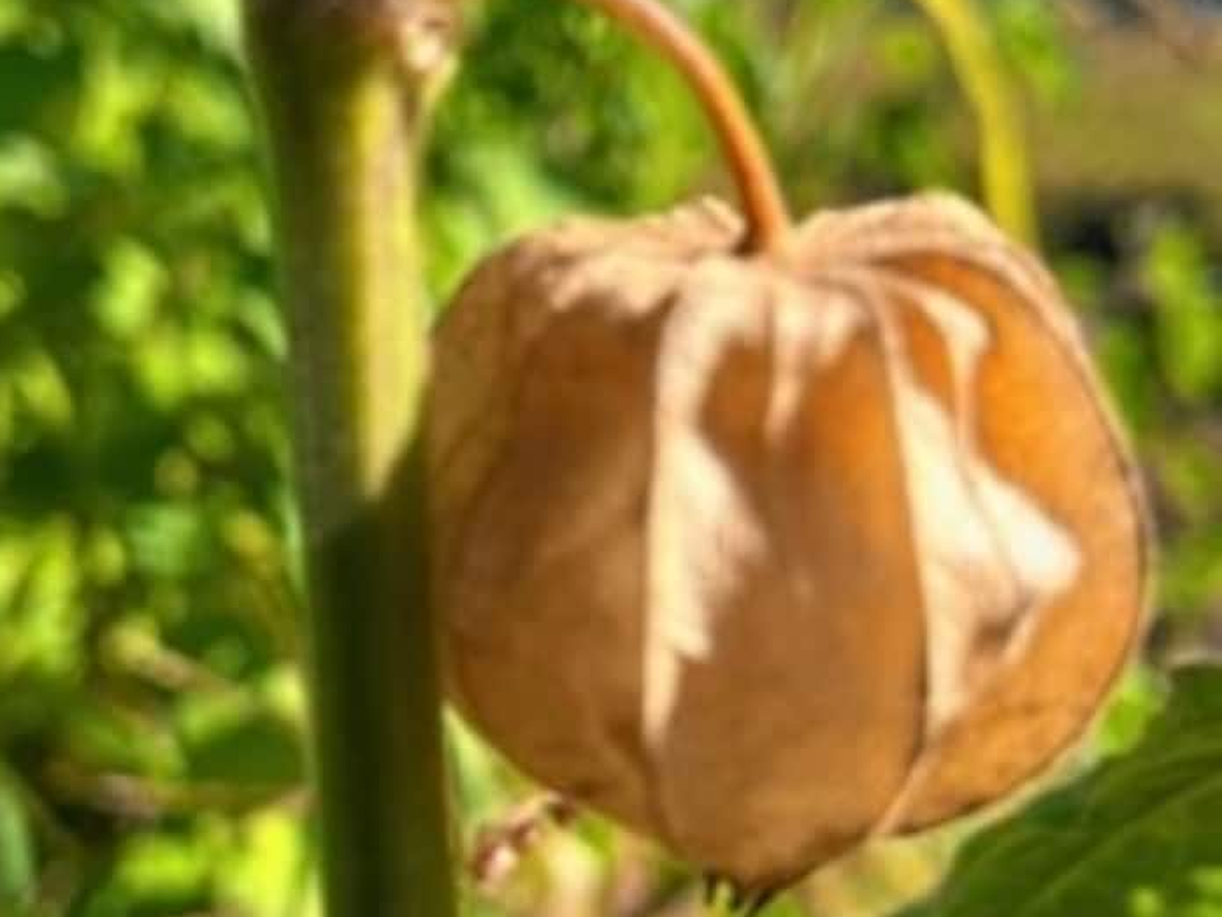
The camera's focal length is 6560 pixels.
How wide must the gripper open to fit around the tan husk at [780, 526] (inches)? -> About 1.3 inches across.
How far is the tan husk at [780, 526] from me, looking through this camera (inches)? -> Maybe 11.6 inches.
